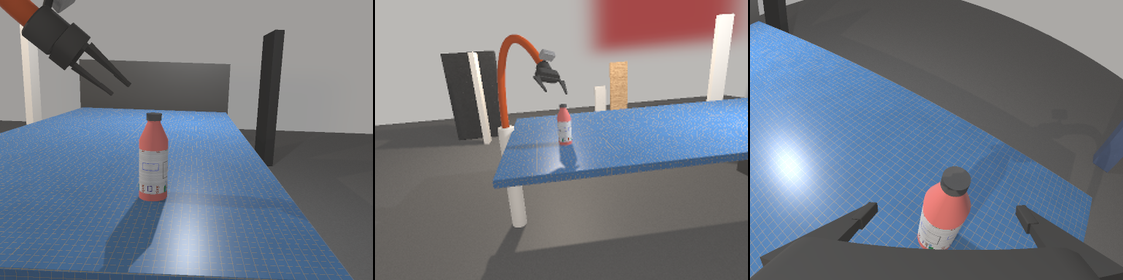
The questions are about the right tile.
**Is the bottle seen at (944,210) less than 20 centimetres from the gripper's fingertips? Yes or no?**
Yes.

